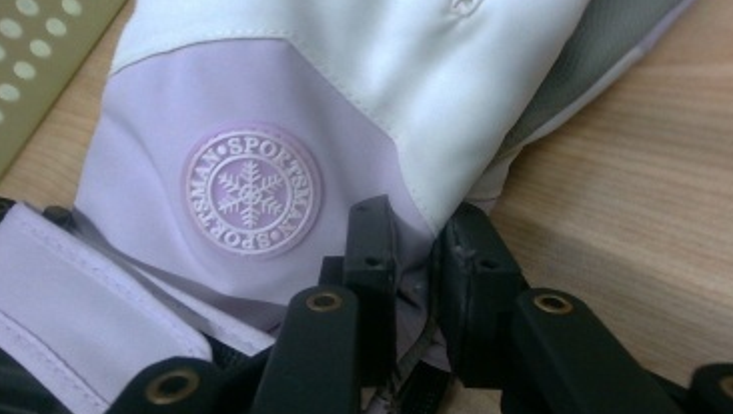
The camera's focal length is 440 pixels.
| distance from camera to the spot at x=179, y=151 | 8.8 centimeters |
| camera distance difference the spot at x=535, y=197 vs the spot at x=283, y=133 | 3.9 centimeters |
| less depth (the spot at x=541, y=195 vs the spot at x=177, y=69) | the spot at x=177, y=69 |
